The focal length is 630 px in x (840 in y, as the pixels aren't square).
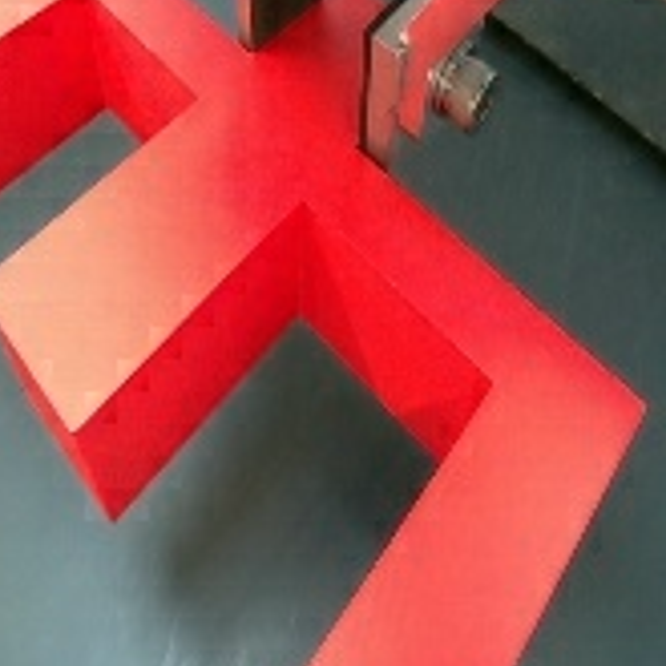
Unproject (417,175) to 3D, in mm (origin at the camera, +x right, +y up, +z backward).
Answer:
(32, 45, -238)

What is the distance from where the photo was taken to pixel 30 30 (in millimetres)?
142

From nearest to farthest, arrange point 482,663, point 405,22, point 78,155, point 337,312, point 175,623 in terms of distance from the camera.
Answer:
point 482,663
point 405,22
point 337,312
point 175,623
point 78,155

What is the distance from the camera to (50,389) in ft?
0.333

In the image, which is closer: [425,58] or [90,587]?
[425,58]

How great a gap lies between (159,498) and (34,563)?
0.120 ft

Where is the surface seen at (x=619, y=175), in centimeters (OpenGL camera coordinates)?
(10.9, 4.5, -24.2)

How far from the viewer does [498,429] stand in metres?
0.106

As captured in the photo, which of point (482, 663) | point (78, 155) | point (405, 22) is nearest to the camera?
point (482, 663)

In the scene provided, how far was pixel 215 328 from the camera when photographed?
0.119 m

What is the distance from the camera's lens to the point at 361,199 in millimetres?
124

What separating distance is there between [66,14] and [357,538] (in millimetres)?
131

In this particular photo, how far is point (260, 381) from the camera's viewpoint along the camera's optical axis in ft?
0.663

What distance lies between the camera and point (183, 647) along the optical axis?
0.561 ft

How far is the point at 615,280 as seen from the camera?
0.731ft

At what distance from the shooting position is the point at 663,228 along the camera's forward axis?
23.3 centimetres

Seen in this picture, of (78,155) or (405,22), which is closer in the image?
(405,22)

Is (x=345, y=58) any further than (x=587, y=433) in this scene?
Yes

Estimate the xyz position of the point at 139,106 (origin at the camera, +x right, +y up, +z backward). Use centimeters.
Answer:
(-4.9, 4.3, -15.5)

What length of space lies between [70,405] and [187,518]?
0.293ft

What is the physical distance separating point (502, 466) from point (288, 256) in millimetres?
52

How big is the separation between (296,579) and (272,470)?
25 millimetres

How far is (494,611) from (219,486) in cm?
11.1
